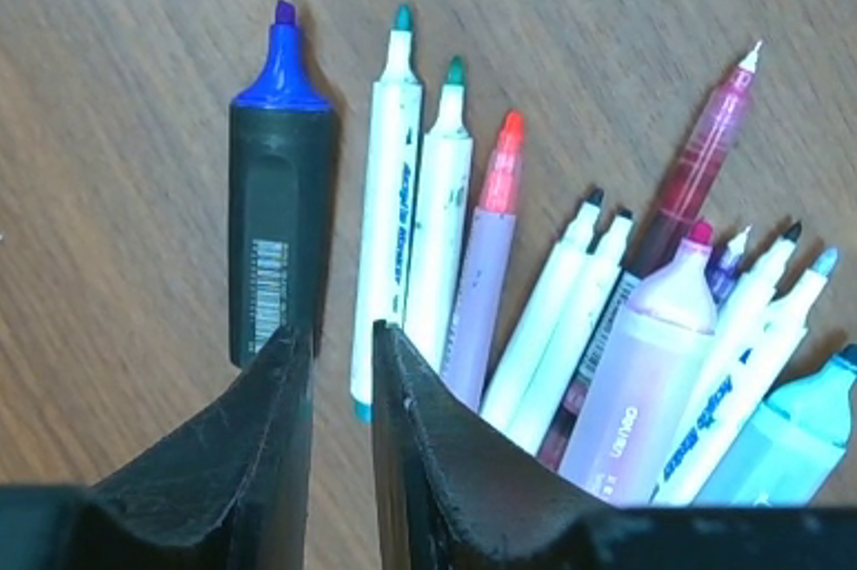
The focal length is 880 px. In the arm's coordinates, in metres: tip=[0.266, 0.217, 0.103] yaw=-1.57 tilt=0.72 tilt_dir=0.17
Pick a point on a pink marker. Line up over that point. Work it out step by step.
Pink marker: at (642, 389)
Going straight down, the gripper lands at: (388, 252)
Offset right in the picture ≈ 0.064 m
Offset up in the picture ≈ -0.030 m
Picture right, in the arm's axes = (cos(yaw), sin(yaw)) = (cos(-1.57), sin(-1.57)) = (0.001, -1.000)
Picture up, in the arm's axes = (-sin(yaw), cos(yaw)) = (1.000, 0.001)
Move = offset right × picture right + offset up × picture up = 0.064 × (0.001, -1.000) + (-0.030) × (1.000, 0.001) = (-0.030, -0.064) m
Target = tip + move = (0.266, 0.217) + (-0.030, -0.064) = (0.236, 0.153) m
Length of the move = √((-0.030)² + (-0.064)²) = 0.071 m
Lined up before the move (within 0.02 m)? 0.071 ≥ 0.02, so no
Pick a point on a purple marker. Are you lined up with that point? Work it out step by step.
Purple marker: at (493, 222)
Going straight down, the gripper lands at: (388, 252)
Offset right in the picture ≈ 0.028 m
Offset up in the picture ≈ 0.009 m
Picture right, in the arm's axes = (cos(yaw), sin(yaw)) = (cos(-1.57), sin(-1.57)) = (0.001, -1.000)
Picture up, in the arm's axes = (-sin(yaw), cos(yaw)) = (1.000, 0.001)
Move = offset right × picture right + offset up × picture up = 0.028 × (0.001, -1.000) + 0.009 × (1.000, 0.001) = (0.009, -0.028) m
Target = tip + move = (0.266, 0.217) + (0.009, -0.028) = (0.275, 0.189) m
Length of the move = √(0.009² + (-0.028)²) = 0.029 m
Lined up (within 0.02 m)? 0.029 ≥ 0.02, so no
